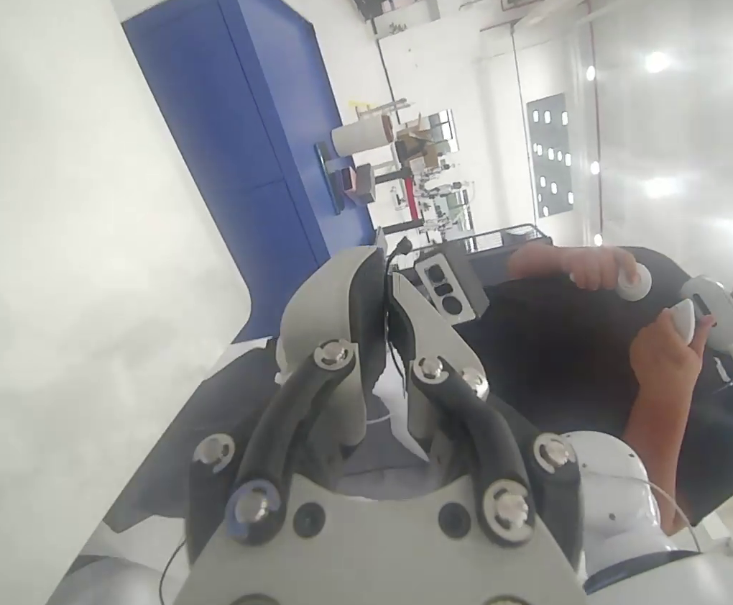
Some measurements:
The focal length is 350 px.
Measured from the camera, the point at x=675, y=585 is 10 inches away.
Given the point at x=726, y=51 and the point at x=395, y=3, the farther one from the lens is the point at x=395, y=3.
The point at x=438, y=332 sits 4 inches from the camera.
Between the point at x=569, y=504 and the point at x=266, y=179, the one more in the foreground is the point at x=569, y=504.
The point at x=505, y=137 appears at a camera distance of 252 inches.
